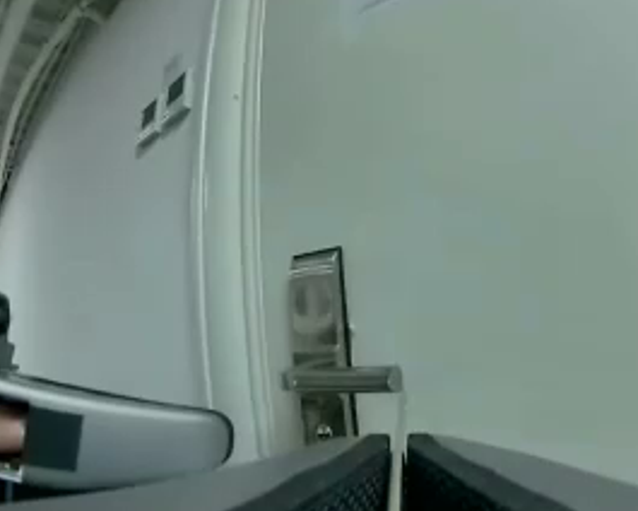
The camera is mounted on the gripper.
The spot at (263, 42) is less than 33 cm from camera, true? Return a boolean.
False
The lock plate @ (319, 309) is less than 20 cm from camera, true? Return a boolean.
False
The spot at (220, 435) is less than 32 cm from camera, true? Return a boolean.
True
